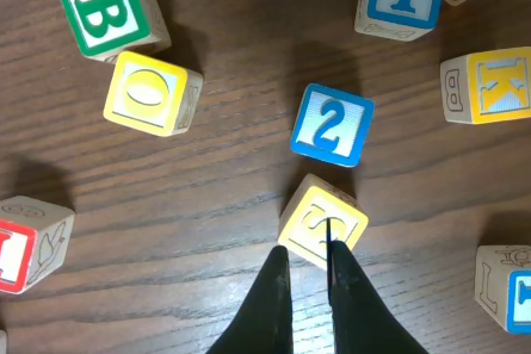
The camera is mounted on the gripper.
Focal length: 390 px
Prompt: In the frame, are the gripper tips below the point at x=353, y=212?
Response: yes

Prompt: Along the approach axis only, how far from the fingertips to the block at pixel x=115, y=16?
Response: 9.1 cm

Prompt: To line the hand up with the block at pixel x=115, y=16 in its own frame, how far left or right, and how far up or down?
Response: 7.6 cm to the left / 5.1 cm up

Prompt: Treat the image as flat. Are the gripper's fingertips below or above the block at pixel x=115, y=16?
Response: below

